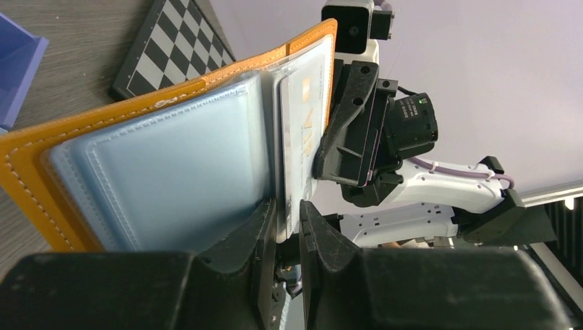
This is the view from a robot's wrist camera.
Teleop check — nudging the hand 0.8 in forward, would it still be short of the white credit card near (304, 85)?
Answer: Yes.
